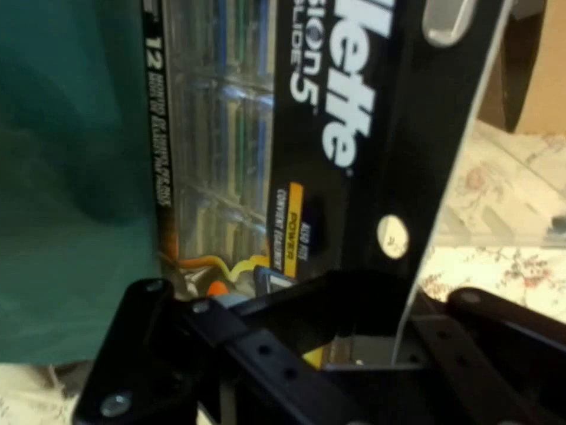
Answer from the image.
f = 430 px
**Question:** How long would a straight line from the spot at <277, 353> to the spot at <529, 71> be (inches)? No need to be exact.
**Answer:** 9 inches

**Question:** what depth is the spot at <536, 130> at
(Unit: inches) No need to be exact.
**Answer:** 10 inches

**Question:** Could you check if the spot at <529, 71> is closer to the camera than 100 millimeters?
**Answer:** Nope

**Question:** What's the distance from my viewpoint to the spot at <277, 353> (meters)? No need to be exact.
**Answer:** 0.09 meters

